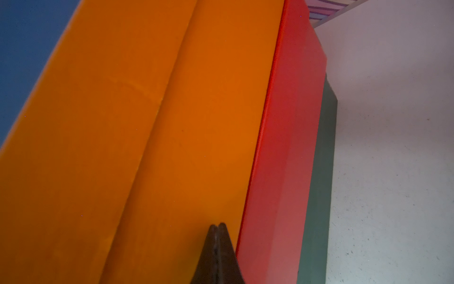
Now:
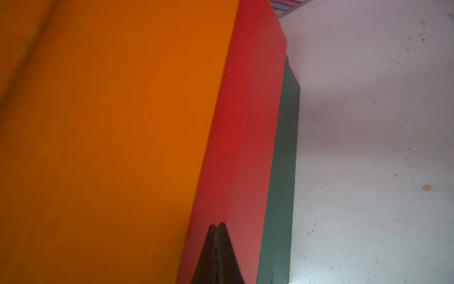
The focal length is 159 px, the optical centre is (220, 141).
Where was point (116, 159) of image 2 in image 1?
[201, 188]
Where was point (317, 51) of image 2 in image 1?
[358, 62]
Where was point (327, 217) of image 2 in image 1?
[369, 240]
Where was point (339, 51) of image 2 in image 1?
[384, 63]
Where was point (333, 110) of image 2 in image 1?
[376, 125]
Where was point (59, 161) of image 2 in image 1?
[171, 193]
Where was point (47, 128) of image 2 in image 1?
[166, 169]
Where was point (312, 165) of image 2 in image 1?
[351, 183]
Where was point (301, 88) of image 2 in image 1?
[338, 101]
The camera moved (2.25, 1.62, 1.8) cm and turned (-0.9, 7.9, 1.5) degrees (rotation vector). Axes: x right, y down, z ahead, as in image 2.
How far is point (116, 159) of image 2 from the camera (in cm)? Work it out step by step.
Match in image 1: (201, 188)
Lens distortion: small
With the camera's turn undone = (201, 188) rotated by (0.9, -7.9, -1.5) degrees = (180, 187)
Parallax in x = 180 - 116 = 64 px
Pixels from centre = 180 - 220 = -40 px
Depth = (focal length * move right - pixels from centre * move ahead) / parallax = (159 * 2.25 - (-40) * 1.8) / 64 = (357.75 - (-72)) / 64 = 429.75 / 64 = 6.7 cm
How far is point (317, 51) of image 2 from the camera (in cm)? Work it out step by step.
Match in image 1: (358, 62)
Lens distortion: small, but non-square pixels can throw off triangulation
Estimated depth: about 32.8 cm
